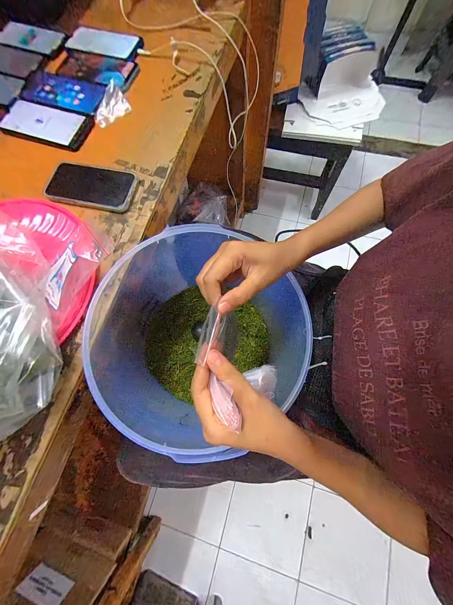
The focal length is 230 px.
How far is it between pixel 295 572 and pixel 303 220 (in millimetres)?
1545

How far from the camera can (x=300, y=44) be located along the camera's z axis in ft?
2.328

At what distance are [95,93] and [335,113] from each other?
788 mm

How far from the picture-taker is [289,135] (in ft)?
2.755

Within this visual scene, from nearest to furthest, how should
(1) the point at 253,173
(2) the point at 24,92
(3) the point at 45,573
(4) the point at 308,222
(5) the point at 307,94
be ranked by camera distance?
(2) the point at 24,92 < (3) the point at 45,573 < (5) the point at 307,94 < (1) the point at 253,173 < (4) the point at 308,222

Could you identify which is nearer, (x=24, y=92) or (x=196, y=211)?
(x=24, y=92)

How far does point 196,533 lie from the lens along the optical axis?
2.925 ft

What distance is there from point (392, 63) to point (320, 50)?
1288mm

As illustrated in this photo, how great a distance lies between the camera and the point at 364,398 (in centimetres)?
23.4

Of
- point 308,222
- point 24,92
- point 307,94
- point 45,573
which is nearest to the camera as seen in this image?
point 24,92

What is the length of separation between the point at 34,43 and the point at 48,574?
123.9 cm

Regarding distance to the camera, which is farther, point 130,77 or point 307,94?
point 307,94

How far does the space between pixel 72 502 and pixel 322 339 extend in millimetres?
1014

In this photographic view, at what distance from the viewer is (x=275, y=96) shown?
0.792 metres

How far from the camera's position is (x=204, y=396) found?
7.95 inches

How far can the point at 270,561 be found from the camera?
34.30 inches

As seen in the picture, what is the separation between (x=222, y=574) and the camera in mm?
847

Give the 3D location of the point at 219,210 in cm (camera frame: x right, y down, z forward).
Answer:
(-3.3, -42.0, 103.5)

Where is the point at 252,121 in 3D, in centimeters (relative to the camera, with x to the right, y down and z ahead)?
(9.5, -66.6, 82.9)

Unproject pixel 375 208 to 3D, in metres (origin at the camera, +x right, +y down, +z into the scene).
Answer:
(0.196, -0.123, 0.295)

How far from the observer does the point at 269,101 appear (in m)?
0.790

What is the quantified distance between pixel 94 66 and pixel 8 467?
0.689 metres

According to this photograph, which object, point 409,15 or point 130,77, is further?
point 409,15
